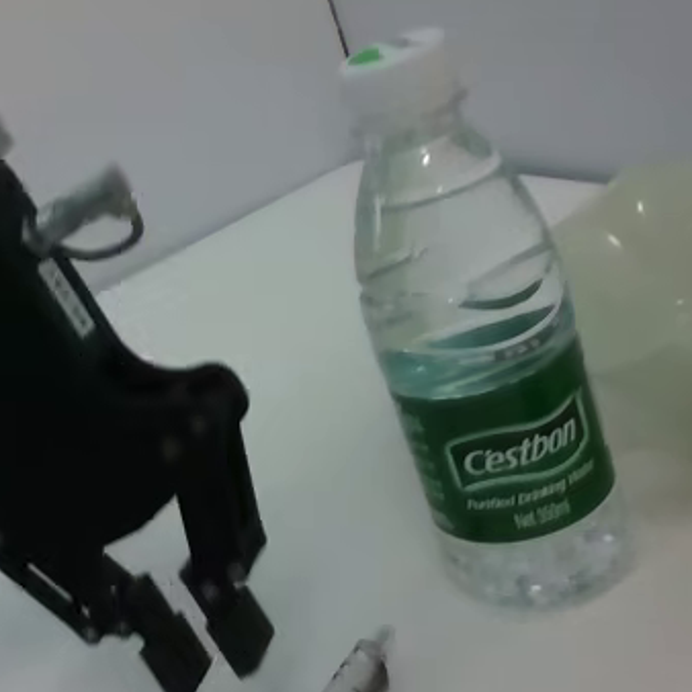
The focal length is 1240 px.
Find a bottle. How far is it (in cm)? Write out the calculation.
Pixel: (465, 299)
Opposite edges: (382, 45), (565, 603)
Apparent size = sqrt((565 - 382)^2 + (603 - 45)^2) = 587 px
Real size: about 17.7 cm
Depth = focal length * real size / apparent size = 1240 * 17.7 / 587 = 37.4 cm
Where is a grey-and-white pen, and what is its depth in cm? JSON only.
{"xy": [357, 688], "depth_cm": 38.6}
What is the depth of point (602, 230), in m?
0.52
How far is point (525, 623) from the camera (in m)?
0.39
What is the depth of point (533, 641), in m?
0.38
